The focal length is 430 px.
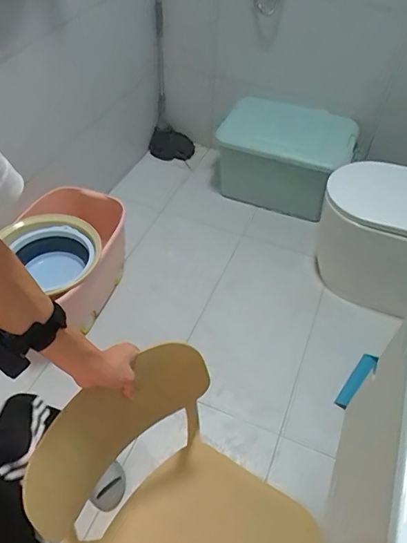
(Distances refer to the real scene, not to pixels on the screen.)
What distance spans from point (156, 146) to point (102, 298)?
2.711ft

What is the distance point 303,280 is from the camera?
5.527ft

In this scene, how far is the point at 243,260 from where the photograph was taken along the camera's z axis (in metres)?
1.724

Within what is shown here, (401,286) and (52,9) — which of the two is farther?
(401,286)

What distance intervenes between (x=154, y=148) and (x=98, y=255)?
0.763 metres

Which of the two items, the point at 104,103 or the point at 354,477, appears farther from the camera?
the point at 104,103

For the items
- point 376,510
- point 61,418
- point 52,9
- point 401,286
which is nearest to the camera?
point 61,418

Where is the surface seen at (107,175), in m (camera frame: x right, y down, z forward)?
(-0.356, -0.353, 1.603)

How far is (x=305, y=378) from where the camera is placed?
1601 millimetres

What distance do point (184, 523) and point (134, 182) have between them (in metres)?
1.380

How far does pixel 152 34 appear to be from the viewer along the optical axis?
1504 millimetres

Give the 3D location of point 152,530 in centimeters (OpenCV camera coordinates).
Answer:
(-9.4, 47.5, 79.5)

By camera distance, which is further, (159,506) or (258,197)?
(258,197)

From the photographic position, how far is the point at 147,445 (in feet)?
4.197

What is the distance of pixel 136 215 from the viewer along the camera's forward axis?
73.08 inches

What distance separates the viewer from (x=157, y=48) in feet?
5.214

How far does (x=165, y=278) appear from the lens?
1.773 m

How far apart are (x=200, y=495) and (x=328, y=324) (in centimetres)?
94.1

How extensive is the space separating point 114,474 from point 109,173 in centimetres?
101.2

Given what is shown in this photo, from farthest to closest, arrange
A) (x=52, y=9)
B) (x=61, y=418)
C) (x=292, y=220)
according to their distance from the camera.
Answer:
(x=292, y=220) > (x=52, y=9) > (x=61, y=418)

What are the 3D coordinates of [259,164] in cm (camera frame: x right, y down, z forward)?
(21.3, -40.7, 164.5)

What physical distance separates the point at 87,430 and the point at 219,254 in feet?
3.825

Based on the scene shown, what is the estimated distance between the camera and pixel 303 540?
75.0 centimetres
